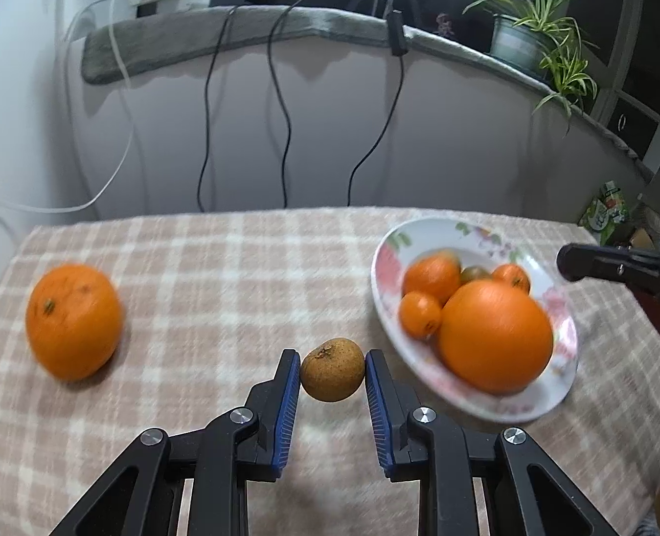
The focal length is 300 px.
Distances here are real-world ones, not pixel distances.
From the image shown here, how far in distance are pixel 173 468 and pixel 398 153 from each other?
48.8cm

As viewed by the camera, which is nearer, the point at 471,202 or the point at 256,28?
the point at 256,28

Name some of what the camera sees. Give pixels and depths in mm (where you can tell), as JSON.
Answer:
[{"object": "lone orange", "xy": [73, 321]}, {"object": "checked tabletop", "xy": [202, 269], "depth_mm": 211}, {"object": "flowered plate", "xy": [388, 255], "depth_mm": 210}, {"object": "small brown fruit", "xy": [332, 369], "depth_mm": 112}]

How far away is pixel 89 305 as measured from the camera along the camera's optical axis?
0.126 meters

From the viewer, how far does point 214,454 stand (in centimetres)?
6.0

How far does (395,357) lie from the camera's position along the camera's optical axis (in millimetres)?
187

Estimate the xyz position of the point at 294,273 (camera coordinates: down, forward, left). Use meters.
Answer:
(0.004, 0.224, 0.027)

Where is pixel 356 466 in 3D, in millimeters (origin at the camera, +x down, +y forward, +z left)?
(106, 135, -14)

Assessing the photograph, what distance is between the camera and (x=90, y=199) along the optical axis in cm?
37.1

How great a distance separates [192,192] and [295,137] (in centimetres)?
18.0

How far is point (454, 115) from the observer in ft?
1.358

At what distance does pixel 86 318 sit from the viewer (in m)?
0.122

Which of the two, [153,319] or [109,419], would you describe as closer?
[109,419]

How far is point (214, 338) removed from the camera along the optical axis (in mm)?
176

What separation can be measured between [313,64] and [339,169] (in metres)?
0.175

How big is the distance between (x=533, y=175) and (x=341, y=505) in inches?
27.22

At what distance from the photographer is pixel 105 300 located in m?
0.139

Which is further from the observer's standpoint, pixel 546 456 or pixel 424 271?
pixel 424 271
